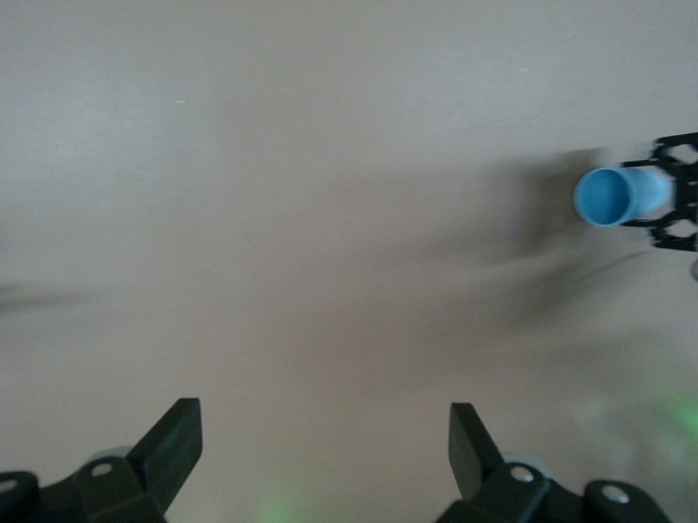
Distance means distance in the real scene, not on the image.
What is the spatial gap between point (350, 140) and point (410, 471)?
51.4cm

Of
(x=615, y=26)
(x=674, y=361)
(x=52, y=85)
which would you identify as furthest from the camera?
(x=674, y=361)

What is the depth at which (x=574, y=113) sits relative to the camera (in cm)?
57.5

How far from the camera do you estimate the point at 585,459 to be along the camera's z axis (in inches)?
29.06

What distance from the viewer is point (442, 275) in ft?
1.955

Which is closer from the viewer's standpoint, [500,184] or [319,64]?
[319,64]

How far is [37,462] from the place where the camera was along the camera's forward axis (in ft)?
1.800

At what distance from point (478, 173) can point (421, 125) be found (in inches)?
4.05

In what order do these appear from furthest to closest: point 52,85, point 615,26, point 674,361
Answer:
point 674,361, point 615,26, point 52,85

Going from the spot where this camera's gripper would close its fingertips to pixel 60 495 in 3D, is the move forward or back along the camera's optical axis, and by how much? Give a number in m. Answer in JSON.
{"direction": "back", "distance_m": 0.062}

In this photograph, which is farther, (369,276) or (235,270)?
(369,276)

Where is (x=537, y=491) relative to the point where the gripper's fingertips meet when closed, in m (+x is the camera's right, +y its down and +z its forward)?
(0.053, -0.009, -0.066)

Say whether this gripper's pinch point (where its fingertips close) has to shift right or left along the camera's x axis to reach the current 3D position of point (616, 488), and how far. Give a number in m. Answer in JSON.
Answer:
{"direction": "right", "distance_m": 0.071}

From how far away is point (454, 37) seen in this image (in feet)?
1.701

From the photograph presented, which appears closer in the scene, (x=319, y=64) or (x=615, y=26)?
(x=319, y=64)

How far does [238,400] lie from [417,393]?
0.261 m

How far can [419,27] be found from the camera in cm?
50.8

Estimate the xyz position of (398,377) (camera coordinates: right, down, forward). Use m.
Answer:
(0.068, 0.164, 0.622)

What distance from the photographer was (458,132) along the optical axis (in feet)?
1.803

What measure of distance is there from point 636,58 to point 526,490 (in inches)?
26.71

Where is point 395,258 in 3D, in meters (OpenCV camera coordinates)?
(0.058, -0.010, 0.576)

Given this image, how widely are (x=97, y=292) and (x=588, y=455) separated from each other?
81.9cm

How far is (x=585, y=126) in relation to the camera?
58.4 cm

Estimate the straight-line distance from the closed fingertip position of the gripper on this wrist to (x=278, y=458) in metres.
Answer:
0.512

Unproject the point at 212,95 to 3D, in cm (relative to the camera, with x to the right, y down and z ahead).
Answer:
(-16.1, -19.6, 48.2)

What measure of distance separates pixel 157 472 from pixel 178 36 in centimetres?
48.2

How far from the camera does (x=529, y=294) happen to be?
0.632 metres
